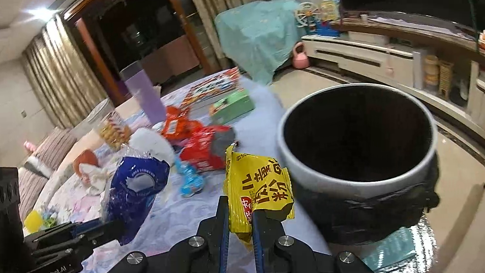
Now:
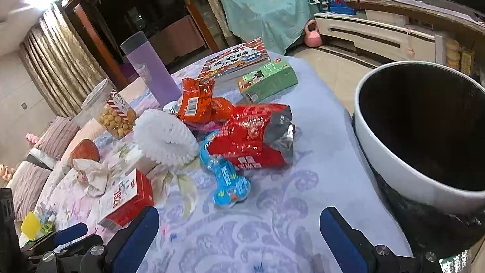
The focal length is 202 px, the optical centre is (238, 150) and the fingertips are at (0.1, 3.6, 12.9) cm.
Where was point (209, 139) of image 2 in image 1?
[181, 151]
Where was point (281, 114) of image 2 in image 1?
[225, 133]
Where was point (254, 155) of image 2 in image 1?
[208, 161]
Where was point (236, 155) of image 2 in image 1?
[197, 161]
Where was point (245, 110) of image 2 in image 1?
[202, 130]
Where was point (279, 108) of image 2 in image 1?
[224, 129]
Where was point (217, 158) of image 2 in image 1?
[185, 164]
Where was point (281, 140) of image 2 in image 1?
[225, 151]
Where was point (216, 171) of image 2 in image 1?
[184, 173]
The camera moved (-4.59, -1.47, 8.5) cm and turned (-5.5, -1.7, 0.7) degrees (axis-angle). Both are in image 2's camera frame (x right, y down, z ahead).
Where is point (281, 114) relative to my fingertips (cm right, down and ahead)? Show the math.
In image 1: (225, 133)
Lens distortion: small
Without the rotation = (225, 133) rotated by (5.5, 1.7, -0.7) degrees = (231, 113)
Disparity in x = 231 − 281 = -50 px
Pixels from centre = 231 − 238 = -7 px
Depth = (focal length × move right − pixels from centre × move ahead) / disparity = (202 × (-4.59) − (-7) × 8.5) / (-50) = (-927.18 − (-59.5)) / (-50) = -867.68 / (-50) = 17.4 cm
Right of the camera = (x − centre x) × depth / focal length = (281 − 238) × 17.4 / 202 = 3.7 cm
Down from the camera = (y − centre y) × depth / focal length = (114 − 150) × 17.4 / 202 = -3.1 cm
From the fingertips = (right, down, depth) − fingertips = (3.7, -3.1, 17.4) − (0.1, 3.6, 12.9) = (3.6, -6.7, 4.5) cm
If I closed now, would that point be between the fingertips? no
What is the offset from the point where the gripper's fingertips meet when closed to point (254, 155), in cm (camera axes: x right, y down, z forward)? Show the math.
In image 1: (208, 161)
Lens distortion: small
Without the rotation = (208, 161) rotated by (5.5, 1.7, -0.7) degrees = (214, 142)
Disparity in x = 214 − 254 = -40 px
Pixels from centre = 214 − 238 = -24 px
Depth = (focal length × move right − pixels from centre × move ahead) / disparity = (202 × (-4.59) − (-24) × 8.5) / (-40) = (-927.18 − (-204)) / (-40) = -723.18 / (-40) = 18.1 cm
Right of the camera = (x − centre x) × depth / focal length = (254 − 238) × 18.1 / 202 = 1.4 cm
Down from the camera = (y − centre y) × depth / focal length = (155 − 150) × 18.1 / 202 = 0.4 cm
From the fingertips = (right, down, depth) − fingertips = (1.4, 0.4, 18.1) − (0.1, 3.6, 12.9) = (1.3, -3.2, 5.2) cm
If I closed now, would that point be between the fingertips? no
